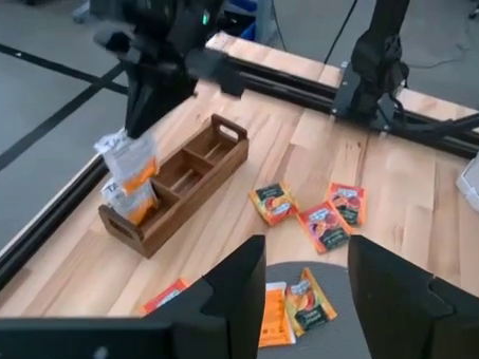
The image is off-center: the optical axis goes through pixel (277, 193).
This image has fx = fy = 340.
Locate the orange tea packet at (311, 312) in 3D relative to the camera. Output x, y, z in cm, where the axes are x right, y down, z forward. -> (4.4, 15.4, 44.3)
